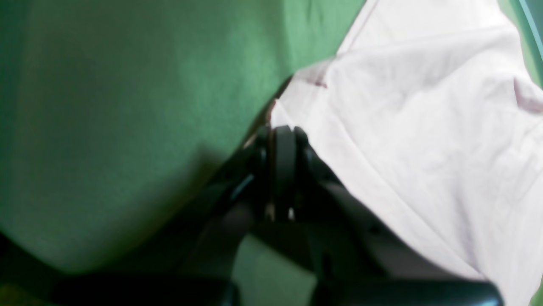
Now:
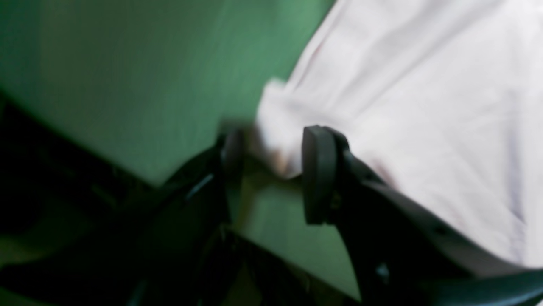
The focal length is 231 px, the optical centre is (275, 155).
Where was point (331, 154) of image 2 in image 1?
moved
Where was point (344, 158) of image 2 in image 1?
on the gripper
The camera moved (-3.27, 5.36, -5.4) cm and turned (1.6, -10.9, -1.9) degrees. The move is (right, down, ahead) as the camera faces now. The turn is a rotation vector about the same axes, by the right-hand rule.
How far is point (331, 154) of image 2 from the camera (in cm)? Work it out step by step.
Same point in image 1: it moved, so can't triangulate
Depth by eye ≈ 8.8 cm
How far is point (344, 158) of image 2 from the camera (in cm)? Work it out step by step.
Same point in image 1: it moves with the camera, so can't triangulate
Depth by eye ≈ 8.7 cm
